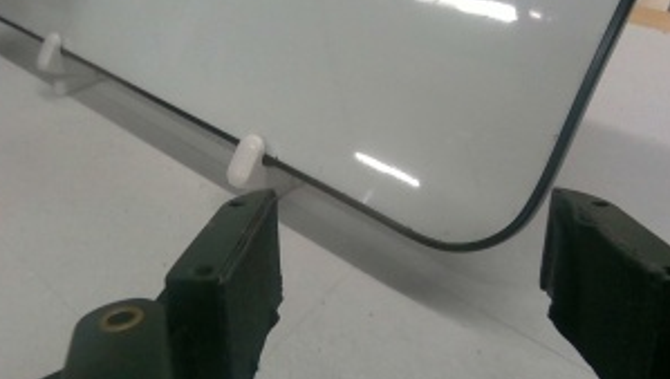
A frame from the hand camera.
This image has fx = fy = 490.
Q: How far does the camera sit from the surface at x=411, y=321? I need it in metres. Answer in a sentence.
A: The range from the camera to the surface at x=411, y=321 is 0.178 m.
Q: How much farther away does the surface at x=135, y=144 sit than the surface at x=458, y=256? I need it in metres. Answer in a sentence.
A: The extra depth of the surface at x=135, y=144 over the surface at x=458, y=256 is 0.069 m.
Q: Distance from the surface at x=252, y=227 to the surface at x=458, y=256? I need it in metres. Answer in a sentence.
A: Going straight from the surface at x=458, y=256 to the surface at x=252, y=227 covers 0.132 m.
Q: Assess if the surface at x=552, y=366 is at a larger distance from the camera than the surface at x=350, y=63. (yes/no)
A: no
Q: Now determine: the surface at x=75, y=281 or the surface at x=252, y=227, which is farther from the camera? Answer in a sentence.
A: Of the surface at x=75, y=281 and the surface at x=252, y=227, the one sitting further away is the surface at x=75, y=281.
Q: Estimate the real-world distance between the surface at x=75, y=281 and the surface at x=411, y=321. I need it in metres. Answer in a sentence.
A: The 3D distance between the surface at x=75, y=281 and the surface at x=411, y=321 comes to 0.135 m.
